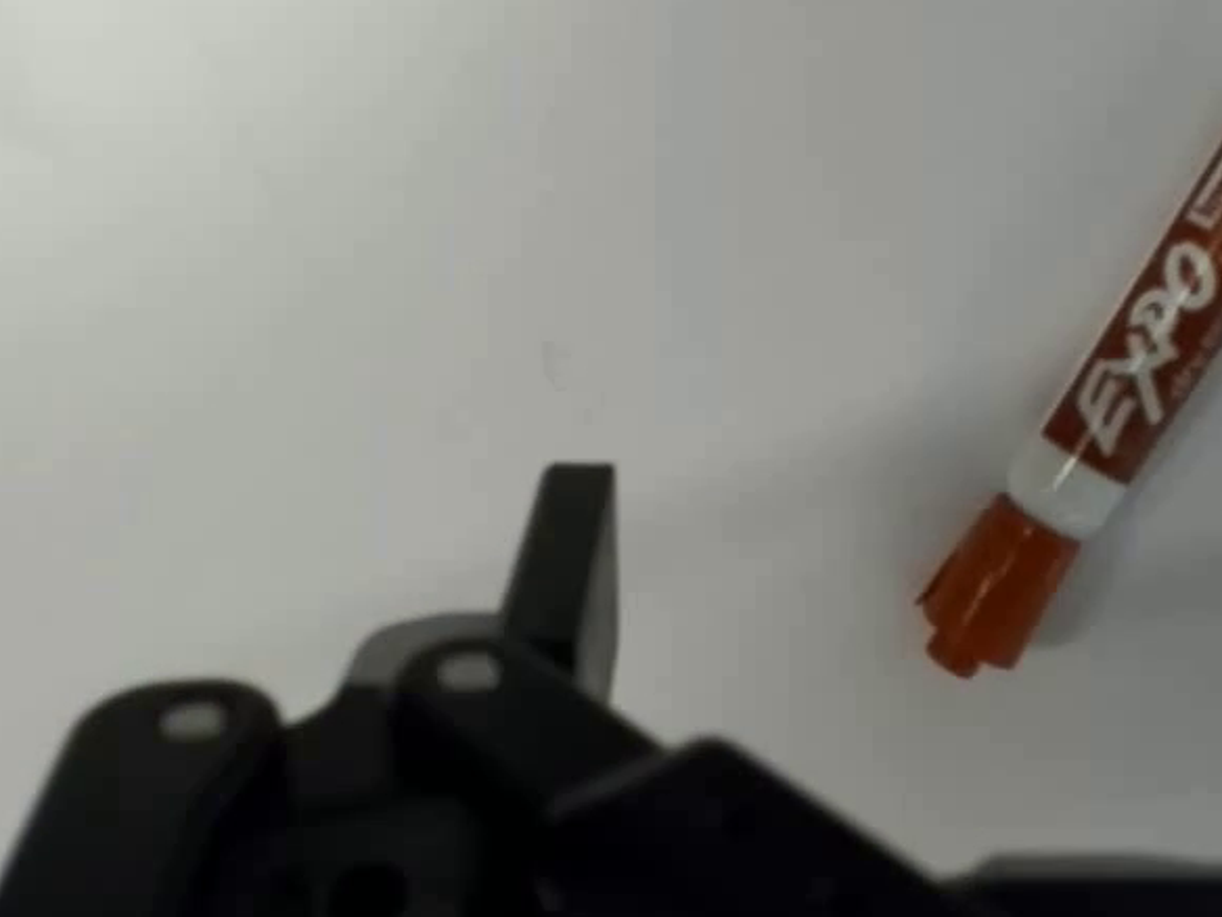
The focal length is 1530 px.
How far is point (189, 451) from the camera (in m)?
0.258
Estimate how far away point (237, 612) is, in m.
0.262
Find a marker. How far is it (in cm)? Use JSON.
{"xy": [1195, 298], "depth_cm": 23.5}
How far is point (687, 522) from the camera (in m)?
0.256
